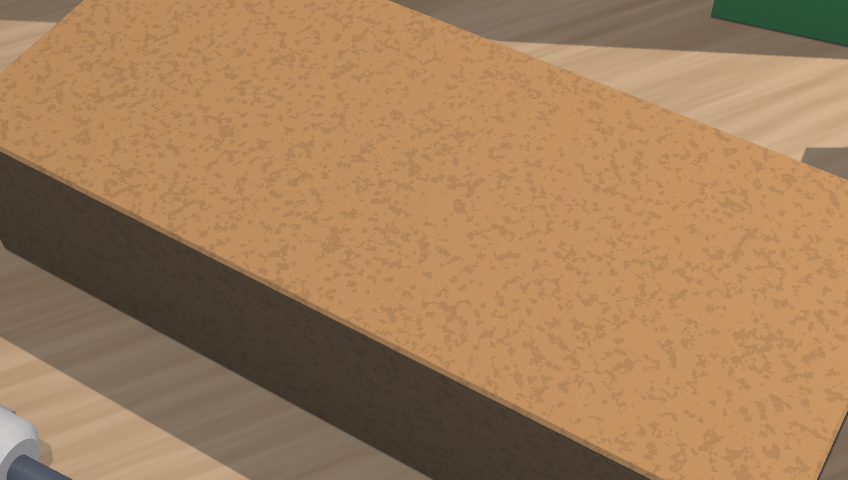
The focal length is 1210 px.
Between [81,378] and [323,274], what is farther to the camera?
[81,378]

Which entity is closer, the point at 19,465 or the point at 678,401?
the point at 678,401

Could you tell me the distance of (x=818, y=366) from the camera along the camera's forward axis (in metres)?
0.24

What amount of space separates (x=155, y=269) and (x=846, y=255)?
15.1 centimetres

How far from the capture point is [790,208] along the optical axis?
0.854 ft

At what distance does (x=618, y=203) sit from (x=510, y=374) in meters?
0.05

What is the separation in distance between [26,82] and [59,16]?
0.313 feet

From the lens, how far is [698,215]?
0.852ft

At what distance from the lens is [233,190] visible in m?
0.27

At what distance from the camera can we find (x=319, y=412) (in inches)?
11.21

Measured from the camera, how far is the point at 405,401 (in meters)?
0.26

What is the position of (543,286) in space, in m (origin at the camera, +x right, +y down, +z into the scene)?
(0.025, 0.010, 0.249)

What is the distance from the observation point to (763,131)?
1.119ft

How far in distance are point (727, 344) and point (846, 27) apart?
0.16 meters

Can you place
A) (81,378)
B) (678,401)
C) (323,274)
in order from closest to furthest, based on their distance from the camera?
(678,401) < (323,274) < (81,378)

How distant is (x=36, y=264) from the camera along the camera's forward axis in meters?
0.32

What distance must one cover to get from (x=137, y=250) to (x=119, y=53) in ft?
0.17

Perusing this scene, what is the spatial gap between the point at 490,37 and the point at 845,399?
0.17 m

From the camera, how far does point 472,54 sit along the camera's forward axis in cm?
29.2

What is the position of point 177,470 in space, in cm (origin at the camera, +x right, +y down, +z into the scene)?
(-5.7, 5.3, 28.0)

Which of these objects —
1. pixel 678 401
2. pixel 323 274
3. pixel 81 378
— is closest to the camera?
pixel 678 401

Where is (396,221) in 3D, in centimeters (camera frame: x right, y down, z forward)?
(-0.6, -0.4, 26.1)
